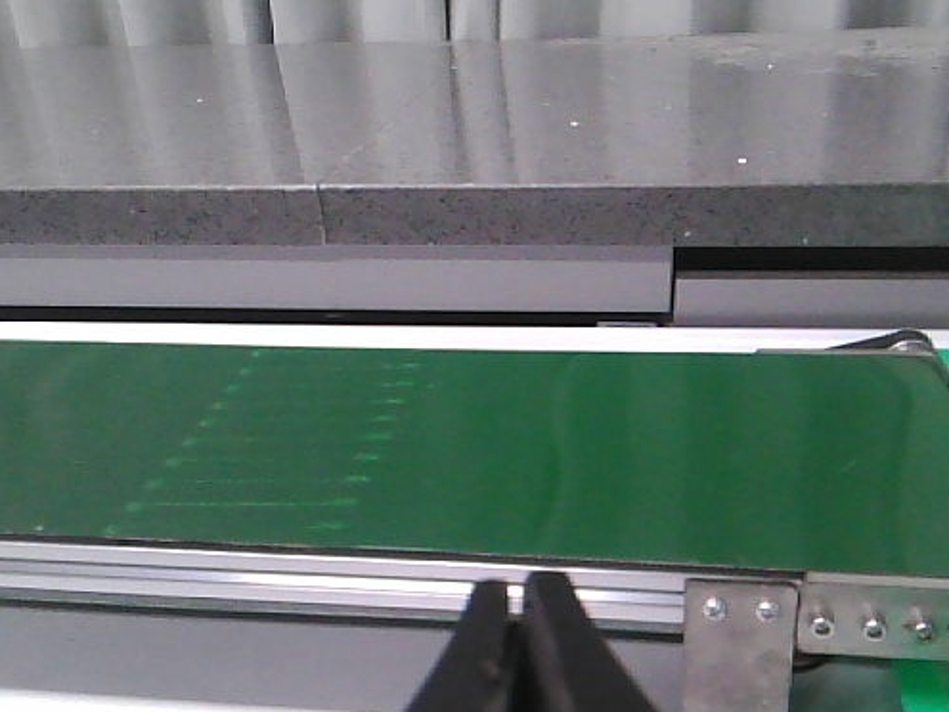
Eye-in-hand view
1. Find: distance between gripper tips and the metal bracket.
194 millimetres
